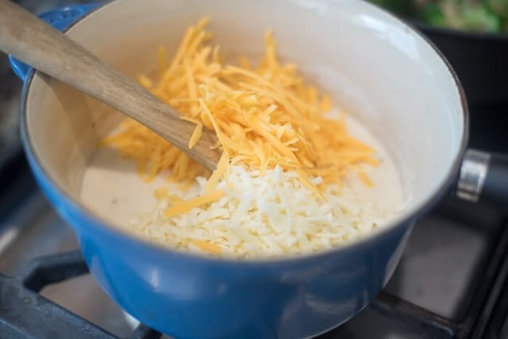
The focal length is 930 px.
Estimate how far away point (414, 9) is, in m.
0.652
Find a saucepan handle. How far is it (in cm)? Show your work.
Location: (57, 23)
Endpoints: (13, 70), (87, 4)
Size in pixels = √((87 − 13)² + (70 − 4)²) = 99 px
Real size ≈ 5.2 cm
Depth = focal length × real size ÷ size in pixels = 930 × 5.2 ÷ 99 = 48.8 cm
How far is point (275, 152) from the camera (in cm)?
46.1
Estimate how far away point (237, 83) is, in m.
0.519
